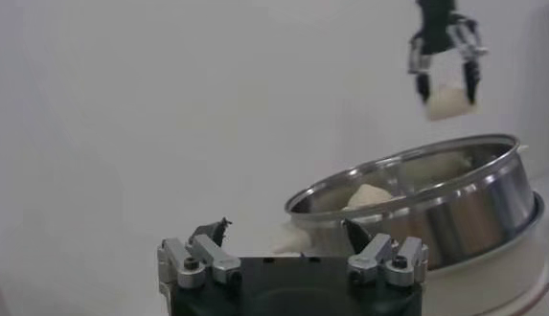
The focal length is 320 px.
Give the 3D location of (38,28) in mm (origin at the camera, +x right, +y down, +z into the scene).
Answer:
(-489, -269, 639)

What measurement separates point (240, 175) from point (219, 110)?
0.503ft

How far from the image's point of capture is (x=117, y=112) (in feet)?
2.186

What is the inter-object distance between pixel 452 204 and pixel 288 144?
1.536ft

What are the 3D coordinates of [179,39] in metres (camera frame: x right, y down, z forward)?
(-0.210, -0.261, 0.692)

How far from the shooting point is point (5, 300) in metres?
0.630

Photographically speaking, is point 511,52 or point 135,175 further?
point 511,52

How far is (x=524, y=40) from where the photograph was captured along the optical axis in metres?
0.848

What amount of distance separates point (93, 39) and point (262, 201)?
1.648 feet

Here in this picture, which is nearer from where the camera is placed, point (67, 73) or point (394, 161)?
point (394, 161)

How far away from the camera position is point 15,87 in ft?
2.071

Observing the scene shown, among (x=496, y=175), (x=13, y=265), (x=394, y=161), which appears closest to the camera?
(x=496, y=175)

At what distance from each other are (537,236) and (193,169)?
0.584 m

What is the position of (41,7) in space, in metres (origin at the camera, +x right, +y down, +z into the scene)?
(-0.483, -0.313, 0.639)

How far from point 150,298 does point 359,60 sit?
0.725 metres

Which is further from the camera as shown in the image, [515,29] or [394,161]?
[515,29]

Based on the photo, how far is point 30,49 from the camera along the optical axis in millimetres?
636

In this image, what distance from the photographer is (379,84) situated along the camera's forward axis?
30.51 inches

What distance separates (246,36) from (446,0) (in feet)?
1.346

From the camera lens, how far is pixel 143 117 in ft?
2.218

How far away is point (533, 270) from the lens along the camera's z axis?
31.2cm

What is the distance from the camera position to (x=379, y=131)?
772 millimetres

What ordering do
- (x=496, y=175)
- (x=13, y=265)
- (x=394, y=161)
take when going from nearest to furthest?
(x=496, y=175) < (x=394, y=161) < (x=13, y=265)
